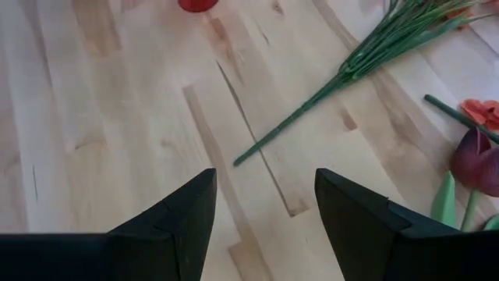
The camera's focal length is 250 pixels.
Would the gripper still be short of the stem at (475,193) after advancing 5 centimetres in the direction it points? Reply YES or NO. YES
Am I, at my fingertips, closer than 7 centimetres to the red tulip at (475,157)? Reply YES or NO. NO
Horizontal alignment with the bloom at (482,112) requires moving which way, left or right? My answer: right.
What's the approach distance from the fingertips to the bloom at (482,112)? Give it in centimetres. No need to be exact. 10 centimetres along the approach axis.
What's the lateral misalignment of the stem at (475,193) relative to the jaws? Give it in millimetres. It's 157 millimetres right.
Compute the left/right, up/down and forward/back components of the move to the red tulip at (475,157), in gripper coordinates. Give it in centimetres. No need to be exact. Shift 15 centimetres right, 2 centimetres down and 7 centimetres forward.
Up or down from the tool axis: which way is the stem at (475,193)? For pointing at the stem at (475,193), the required vertical shift in gripper coordinates is down.
